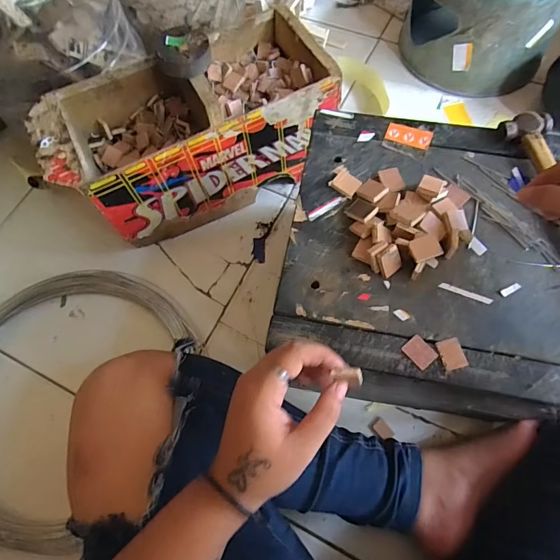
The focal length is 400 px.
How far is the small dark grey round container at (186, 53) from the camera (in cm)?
45.6
